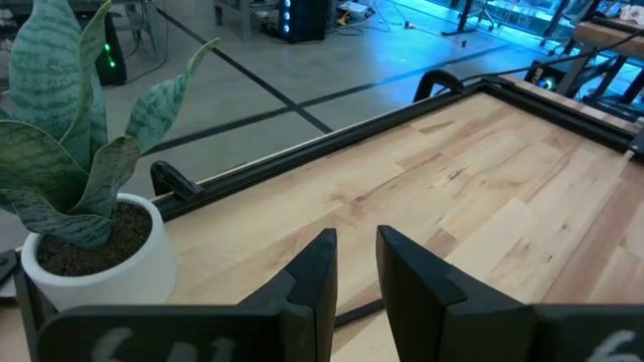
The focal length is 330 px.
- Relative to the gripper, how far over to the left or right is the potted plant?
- left 7.3 in
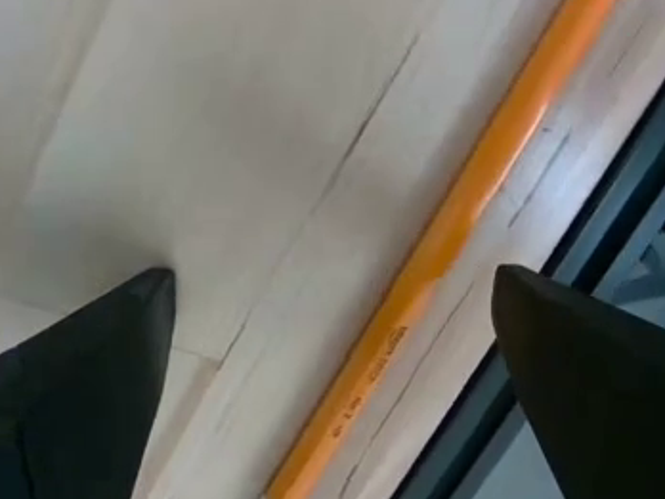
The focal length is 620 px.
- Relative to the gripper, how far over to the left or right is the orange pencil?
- right 1.4 in
